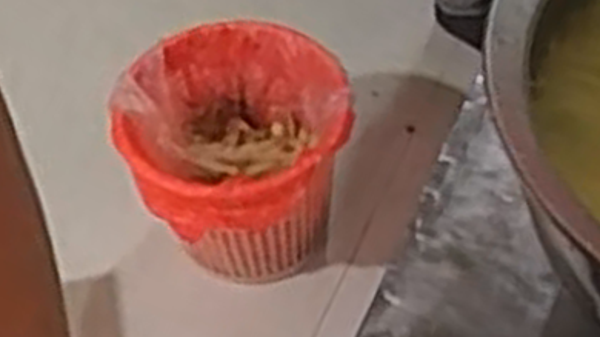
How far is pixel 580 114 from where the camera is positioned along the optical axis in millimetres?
524

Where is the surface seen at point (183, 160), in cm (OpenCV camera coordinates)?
(-13.0, -0.9, 143.2)

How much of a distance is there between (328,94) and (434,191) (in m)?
0.810

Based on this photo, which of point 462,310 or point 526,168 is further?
point 462,310

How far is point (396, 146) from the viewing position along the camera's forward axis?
164.8 cm

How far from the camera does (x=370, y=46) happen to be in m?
1.774

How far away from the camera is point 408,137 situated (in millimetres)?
1651

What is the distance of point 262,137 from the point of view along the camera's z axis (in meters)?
1.523

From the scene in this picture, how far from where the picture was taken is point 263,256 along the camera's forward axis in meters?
1.509

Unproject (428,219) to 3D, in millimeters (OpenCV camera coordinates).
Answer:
(67, 27, 639)

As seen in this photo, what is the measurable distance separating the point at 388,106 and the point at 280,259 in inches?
11.64

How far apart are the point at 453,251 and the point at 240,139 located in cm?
91.2

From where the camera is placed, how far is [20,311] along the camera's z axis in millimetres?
371

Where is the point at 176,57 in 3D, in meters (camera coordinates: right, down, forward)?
(-0.145, -0.132, 1.503)

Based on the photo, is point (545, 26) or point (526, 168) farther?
point (545, 26)

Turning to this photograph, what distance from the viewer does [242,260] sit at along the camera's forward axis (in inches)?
59.48

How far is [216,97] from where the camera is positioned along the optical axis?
1535 mm

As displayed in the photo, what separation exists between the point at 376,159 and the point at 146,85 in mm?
343

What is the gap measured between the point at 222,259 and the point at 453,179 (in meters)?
0.891

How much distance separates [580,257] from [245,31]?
1068mm
